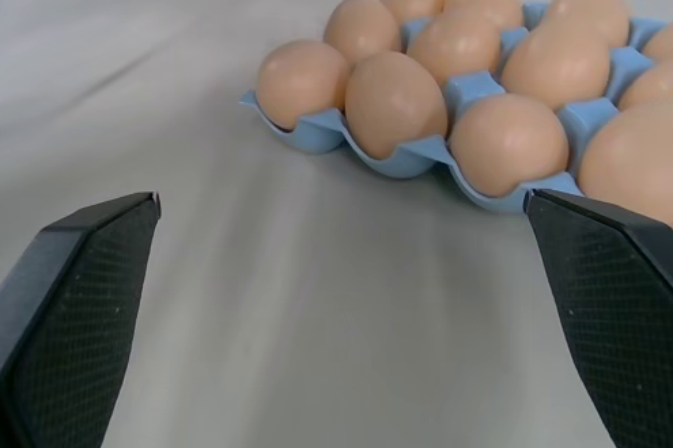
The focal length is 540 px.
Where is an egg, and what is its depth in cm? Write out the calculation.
Pixel: (396, 105)
Edge pixels: (347, 119), (437, 85)
Span in pixels = sqrt((437 - 347)^2 + (119 - 85)^2) = 96 px
Physical span ≈ 4.1 cm
Depth = focal length * physical span / span in pixels = 540 * 4.1 / 96 = 23.1 cm
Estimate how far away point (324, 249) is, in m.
0.212
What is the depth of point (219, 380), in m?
0.173
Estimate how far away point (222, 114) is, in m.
0.298
